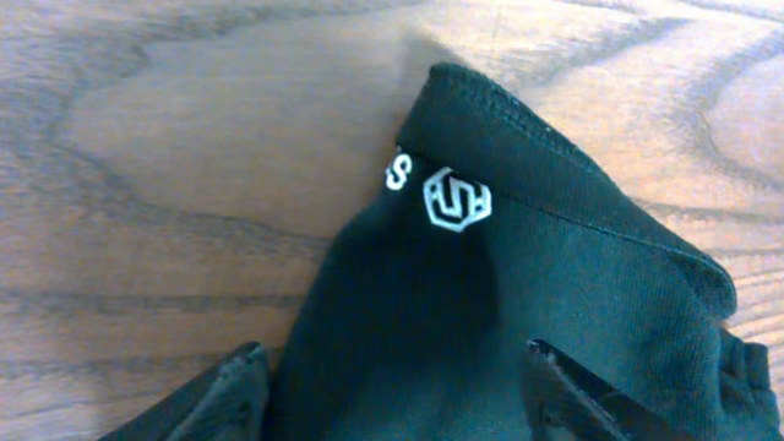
- the black fabric seen at (567, 271) forward distance from tips along the gripper's axis (centimeters): 3.0
- sideways alignment to the black fabric seen at (567, 271) (centimeters): 5.3 right
